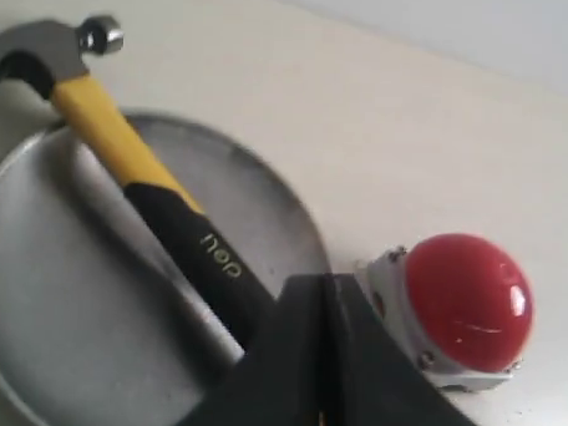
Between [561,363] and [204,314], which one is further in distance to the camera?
[561,363]

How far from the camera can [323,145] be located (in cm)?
46.5

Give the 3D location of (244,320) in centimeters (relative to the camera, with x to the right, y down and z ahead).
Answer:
(-1.9, 5.2, 30.7)

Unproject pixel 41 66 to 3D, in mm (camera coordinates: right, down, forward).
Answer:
(-125, -76, 322)

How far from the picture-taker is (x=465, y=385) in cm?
40.1

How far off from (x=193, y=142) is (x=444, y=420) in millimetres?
321

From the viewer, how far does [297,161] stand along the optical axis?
1.445 feet

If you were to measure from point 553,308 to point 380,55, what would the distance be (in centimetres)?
27.3

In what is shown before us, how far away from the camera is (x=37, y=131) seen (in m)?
0.324

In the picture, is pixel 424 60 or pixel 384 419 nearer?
pixel 384 419

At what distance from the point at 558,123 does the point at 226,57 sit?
44.5 centimetres

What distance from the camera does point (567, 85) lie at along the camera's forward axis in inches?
29.06

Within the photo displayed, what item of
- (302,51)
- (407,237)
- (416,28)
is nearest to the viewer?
(407,237)

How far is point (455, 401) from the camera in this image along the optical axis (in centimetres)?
40.4

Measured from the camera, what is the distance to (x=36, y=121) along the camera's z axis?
34.6 cm

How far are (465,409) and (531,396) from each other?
69 millimetres

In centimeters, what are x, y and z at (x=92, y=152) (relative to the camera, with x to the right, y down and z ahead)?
(-9.9, -3.2, 32.3)

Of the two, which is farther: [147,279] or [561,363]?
[561,363]

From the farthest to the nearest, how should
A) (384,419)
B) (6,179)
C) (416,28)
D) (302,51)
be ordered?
(416,28) > (302,51) > (6,179) > (384,419)

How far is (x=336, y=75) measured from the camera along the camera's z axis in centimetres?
52.1

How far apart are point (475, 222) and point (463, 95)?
0.170 metres

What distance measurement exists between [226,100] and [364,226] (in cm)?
13.4

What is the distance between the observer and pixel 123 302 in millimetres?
320
